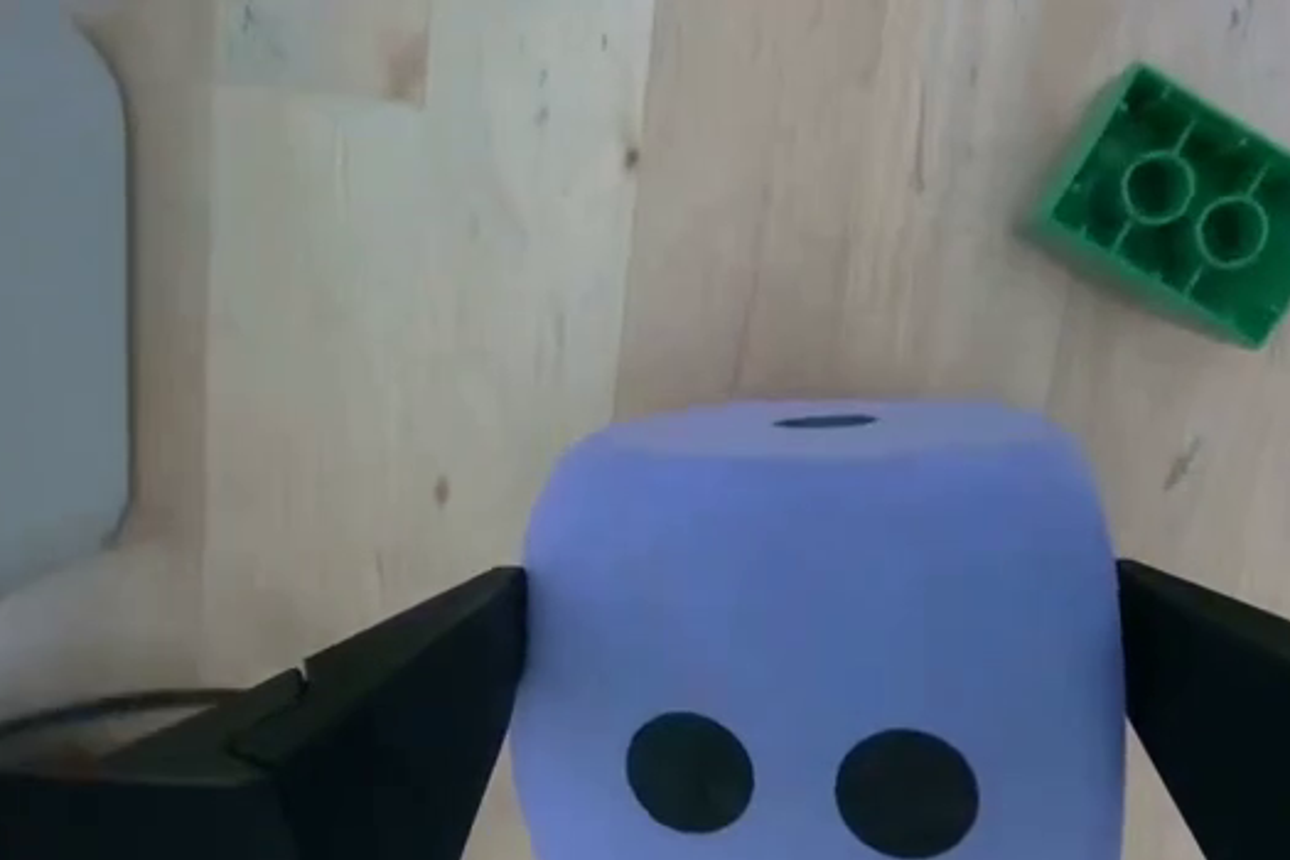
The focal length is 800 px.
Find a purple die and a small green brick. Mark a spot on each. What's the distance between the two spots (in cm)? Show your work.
Purple die: pixel (821, 708), depth ~ 9.3 cm
Small green brick: pixel (1183, 207), depth ~ 13.7 cm
Difference across the image ~ 9.9 cm
Depth difference = 13.7 - 9.3 = 4.4 cm
Distance = sqrt(difference across the image**2 + depth difference**2) = sqrt(9.9**2 + 4.4**2) = 10.8 cm
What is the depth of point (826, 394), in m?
0.17
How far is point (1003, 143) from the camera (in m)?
0.16
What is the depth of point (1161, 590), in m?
0.09
